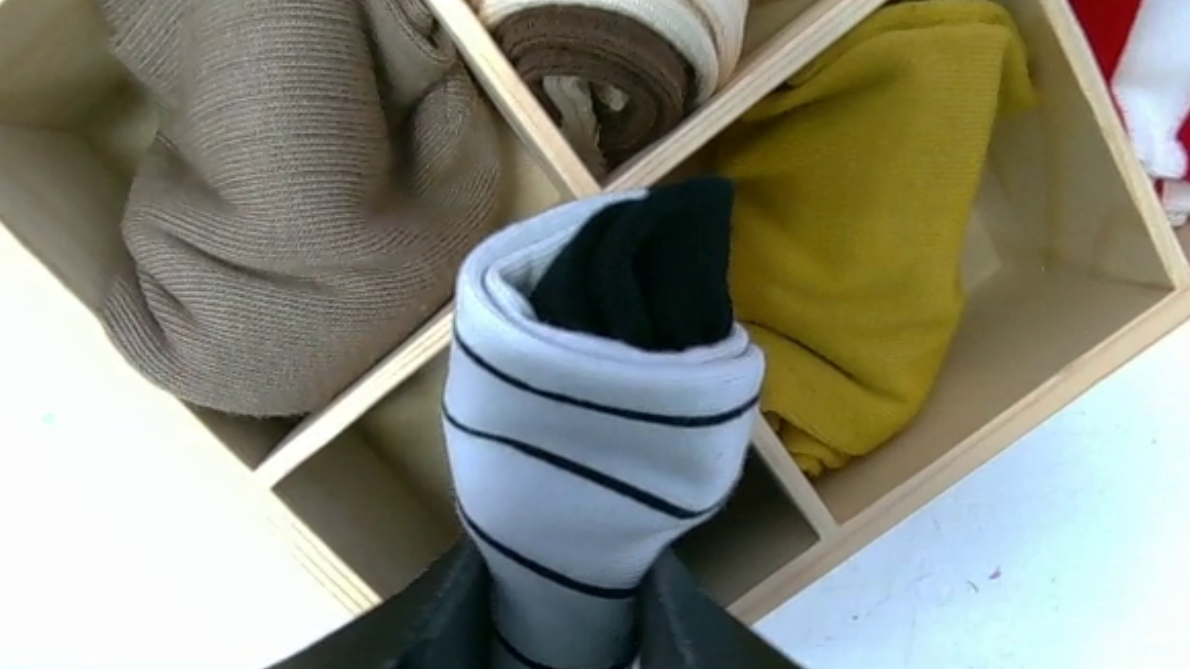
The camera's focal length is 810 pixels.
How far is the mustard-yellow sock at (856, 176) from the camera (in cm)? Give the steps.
Real size ≈ 6.7 cm
Endpoints: (773, 423), (916, 2)
Size in the image = √((916 - 773)² + (423 - 2)²) = 445 px
Distance from the camera = focal length · real size / size in the image = 810 · 6.7 / 445 = 12.2 cm
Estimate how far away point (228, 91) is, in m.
0.117
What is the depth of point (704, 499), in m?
0.108
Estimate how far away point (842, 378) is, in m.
0.138
